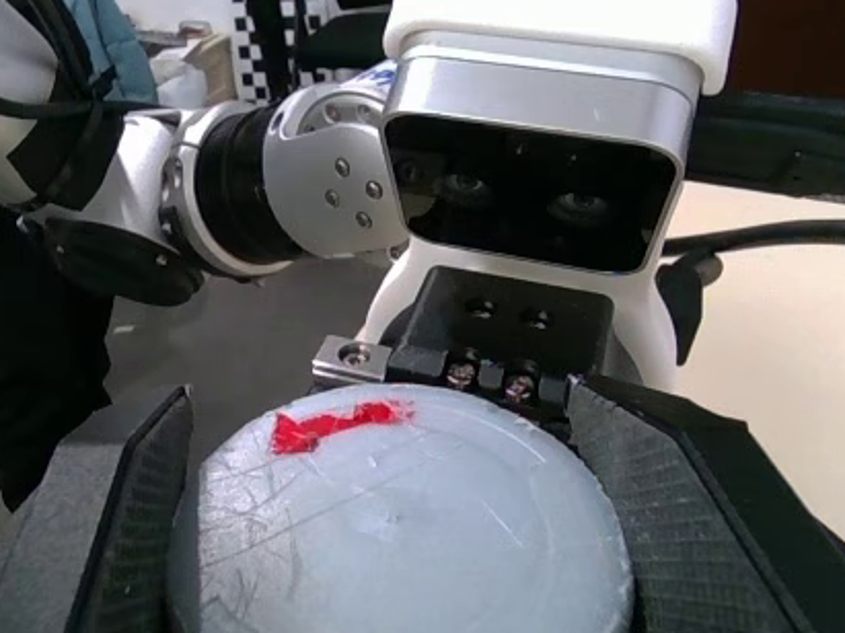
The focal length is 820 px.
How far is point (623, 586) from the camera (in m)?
0.077
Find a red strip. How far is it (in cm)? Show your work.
Location: (295, 436)
Endpoints: (272, 436), (407, 418)
Span in the image = √((407 − 272)² + (436 − 418)²) = 136 px
Physical span ≈ 1.5 cm
Distance from the camera = focal length × physical span / span in the image = 820 × 1.5 / 136 = 9.0 cm
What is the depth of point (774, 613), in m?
0.060
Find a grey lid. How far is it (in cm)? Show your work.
Location: (399, 592)
Endpoints: (171, 598), (630, 598)
Span in the image = 630 − 171 = 459 px
Physical span ≈ 4.3 cm
Distance from the camera = focal length × physical span / span in the image = 820 × 4.3 / 459 = 7.7 cm
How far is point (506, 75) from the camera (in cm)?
11.7
